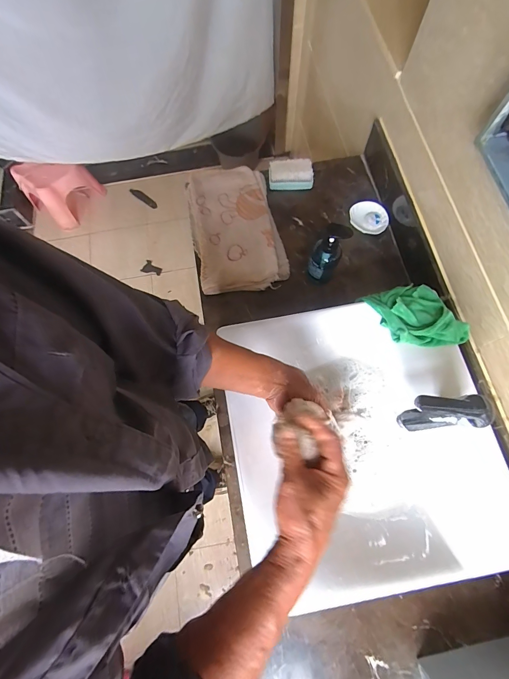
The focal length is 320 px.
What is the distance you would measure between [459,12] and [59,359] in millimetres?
874

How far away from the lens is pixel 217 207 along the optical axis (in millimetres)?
877

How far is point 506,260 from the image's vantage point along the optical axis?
0.519 metres

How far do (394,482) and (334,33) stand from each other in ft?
6.152

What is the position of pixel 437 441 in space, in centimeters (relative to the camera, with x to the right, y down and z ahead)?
(34.3, 19.0, 59.3)

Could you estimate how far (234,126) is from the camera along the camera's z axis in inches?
78.46

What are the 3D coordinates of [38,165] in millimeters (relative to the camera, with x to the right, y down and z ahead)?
(-1306, -1055, 1918)

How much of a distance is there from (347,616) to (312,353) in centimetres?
48.0

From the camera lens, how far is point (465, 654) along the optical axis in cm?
54.5

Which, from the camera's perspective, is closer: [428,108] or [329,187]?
[428,108]

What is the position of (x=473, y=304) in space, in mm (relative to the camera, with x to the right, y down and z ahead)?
(432, -70, 625)

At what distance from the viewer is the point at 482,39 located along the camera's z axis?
541 mm

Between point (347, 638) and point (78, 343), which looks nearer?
point (78, 343)

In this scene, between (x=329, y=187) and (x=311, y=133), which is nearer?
(x=329, y=187)

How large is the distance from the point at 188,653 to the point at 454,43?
40.21 inches

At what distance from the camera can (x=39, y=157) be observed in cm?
185.1

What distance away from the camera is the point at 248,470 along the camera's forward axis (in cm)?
54.5

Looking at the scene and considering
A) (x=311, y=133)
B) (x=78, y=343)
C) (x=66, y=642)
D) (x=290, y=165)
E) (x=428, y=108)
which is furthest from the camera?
(x=311, y=133)

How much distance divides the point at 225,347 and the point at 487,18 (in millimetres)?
705

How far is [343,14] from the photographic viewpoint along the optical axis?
1.355 metres

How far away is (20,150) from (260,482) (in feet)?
7.401

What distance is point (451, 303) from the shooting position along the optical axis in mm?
671

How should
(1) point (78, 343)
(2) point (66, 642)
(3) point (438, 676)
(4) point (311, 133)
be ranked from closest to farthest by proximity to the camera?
(2) point (66, 642) < (1) point (78, 343) < (3) point (438, 676) < (4) point (311, 133)
